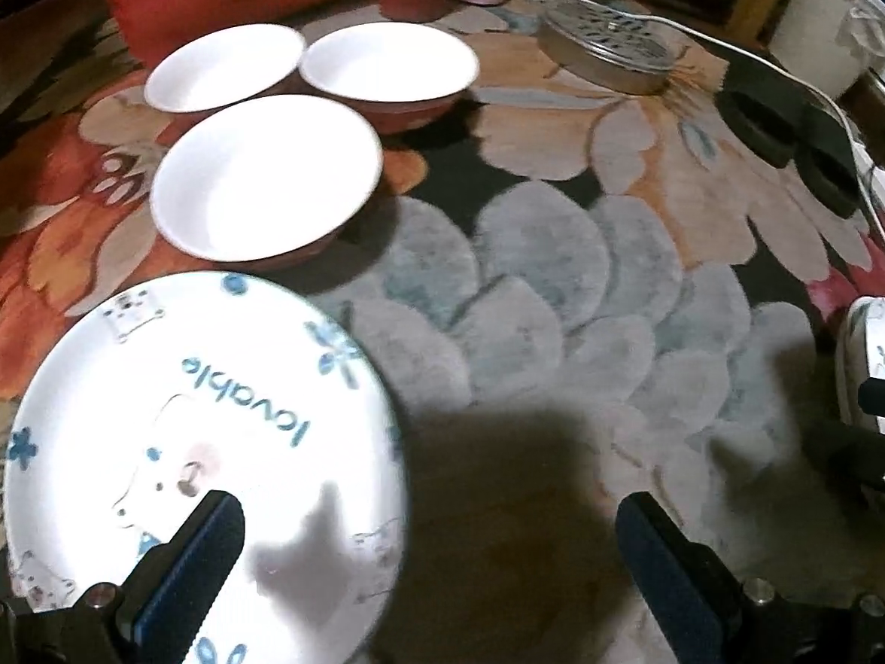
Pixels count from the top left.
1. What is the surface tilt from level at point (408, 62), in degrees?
41°
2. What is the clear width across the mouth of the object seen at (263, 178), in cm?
10.1 centimeters
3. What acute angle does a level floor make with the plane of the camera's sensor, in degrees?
27°
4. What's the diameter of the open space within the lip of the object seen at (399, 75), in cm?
10.0 centimeters
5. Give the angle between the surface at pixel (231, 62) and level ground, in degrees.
40°
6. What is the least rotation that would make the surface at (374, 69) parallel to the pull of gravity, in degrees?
57°
